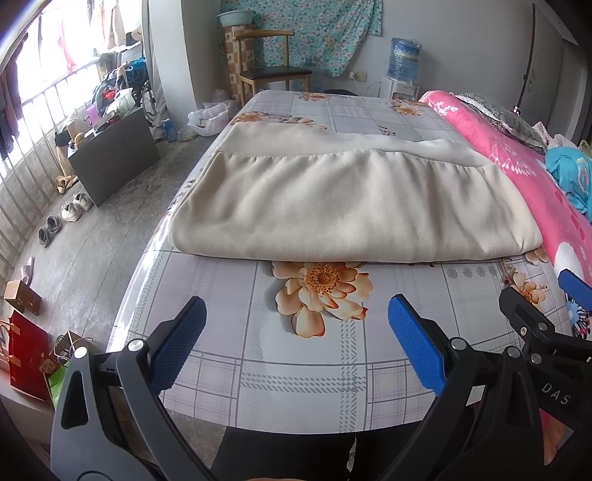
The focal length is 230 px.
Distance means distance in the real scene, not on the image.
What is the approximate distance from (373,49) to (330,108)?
164.2 centimetres

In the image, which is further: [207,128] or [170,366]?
[207,128]

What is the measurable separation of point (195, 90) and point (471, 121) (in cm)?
171.1

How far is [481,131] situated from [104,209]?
1773 millimetres

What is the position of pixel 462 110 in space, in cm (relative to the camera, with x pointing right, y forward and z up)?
(54.1, 51.4, 41.2)

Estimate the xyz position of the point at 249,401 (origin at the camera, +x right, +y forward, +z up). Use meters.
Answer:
(-0.037, 0.138, -0.127)

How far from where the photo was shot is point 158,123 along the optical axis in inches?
56.58

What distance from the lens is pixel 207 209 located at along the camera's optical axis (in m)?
0.236

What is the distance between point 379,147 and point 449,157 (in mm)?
125

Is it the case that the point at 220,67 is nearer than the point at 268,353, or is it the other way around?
the point at 268,353

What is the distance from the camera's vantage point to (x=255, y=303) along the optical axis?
0.633 feet

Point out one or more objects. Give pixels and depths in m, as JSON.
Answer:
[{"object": "dark cabinet", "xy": [110, 155], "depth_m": 0.947}, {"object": "chair", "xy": [273, 74], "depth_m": 1.142}, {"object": "large beige garment", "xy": [343, 204], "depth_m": 0.231}, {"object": "grey flowered sheet", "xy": [296, 355], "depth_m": 0.164}]

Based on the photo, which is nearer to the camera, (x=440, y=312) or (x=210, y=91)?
(x=440, y=312)

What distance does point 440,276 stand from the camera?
205mm

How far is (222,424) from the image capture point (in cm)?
12.3

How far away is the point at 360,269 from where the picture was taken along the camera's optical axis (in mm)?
215

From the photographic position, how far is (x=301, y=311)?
0.619 ft

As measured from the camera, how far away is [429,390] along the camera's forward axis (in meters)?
0.134
